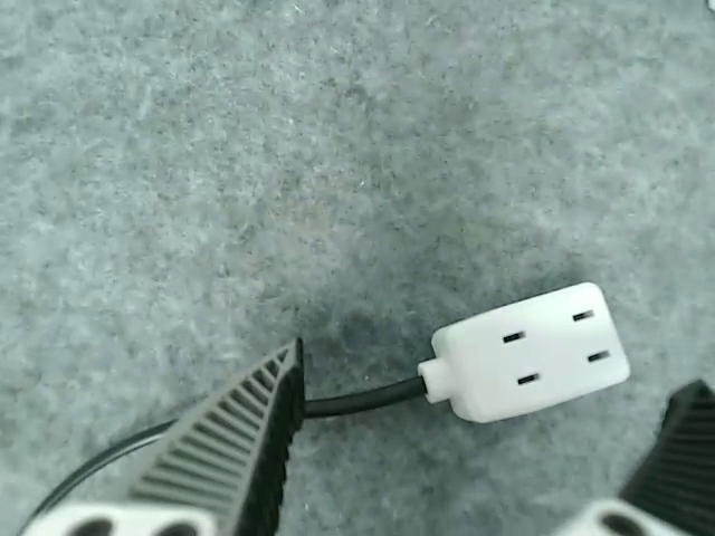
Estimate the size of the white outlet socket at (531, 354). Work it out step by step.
Physical span: about 5.6 cm
Endpoints: (428, 389), (614, 327)
Span in pixels = sqrt((614 - 428)^2 + (389 - 327)^2) = 196 px
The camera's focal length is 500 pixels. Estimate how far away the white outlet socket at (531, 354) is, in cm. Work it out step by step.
Depth = focal length * physical span / span in pixels = 500 * 5.6 / 196 = 14.3 cm
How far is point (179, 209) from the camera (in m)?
0.156
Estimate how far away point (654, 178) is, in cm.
17.7
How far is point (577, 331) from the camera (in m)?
0.143
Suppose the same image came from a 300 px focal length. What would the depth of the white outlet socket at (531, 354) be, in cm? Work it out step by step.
Depth = focal length * physical span / span in pixels = 300 * 5.6 / 196 = 8.6 cm
